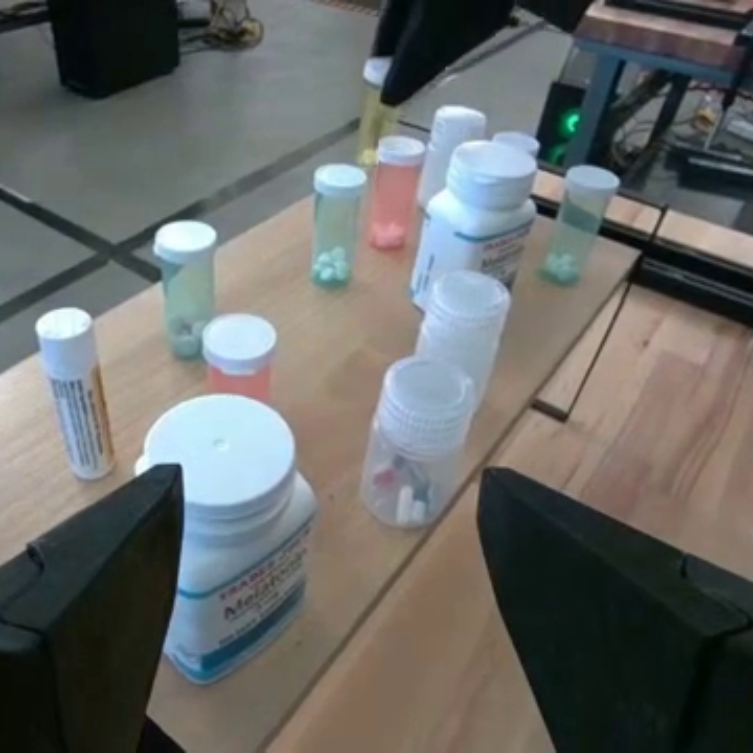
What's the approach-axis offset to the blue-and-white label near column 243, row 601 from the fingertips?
That'd be 60mm.

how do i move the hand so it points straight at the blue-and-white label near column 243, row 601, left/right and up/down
21mm to the left and 66mm down to line up with the blue-and-white label near column 243, row 601.

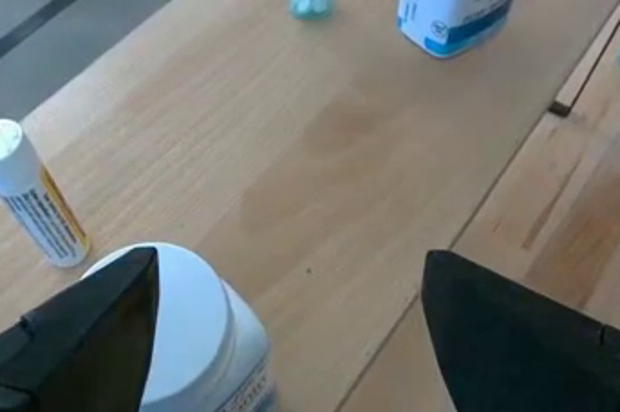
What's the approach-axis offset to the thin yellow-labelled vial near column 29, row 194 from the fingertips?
That'd be 85mm.

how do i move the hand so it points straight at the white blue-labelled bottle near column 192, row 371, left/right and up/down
22mm to the left and 26mm down to line up with the white blue-labelled bottle near column 192, row 371.

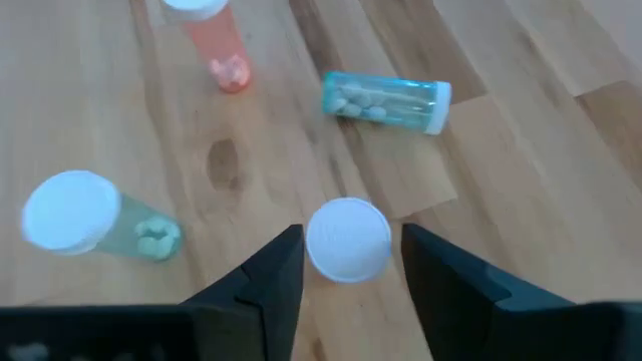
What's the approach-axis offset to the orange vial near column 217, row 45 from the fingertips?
That'd be 73mm.

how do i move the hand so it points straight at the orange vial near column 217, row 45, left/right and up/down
65mm to the left and 63mm up to line up with the orange vial near column 217, row 45.

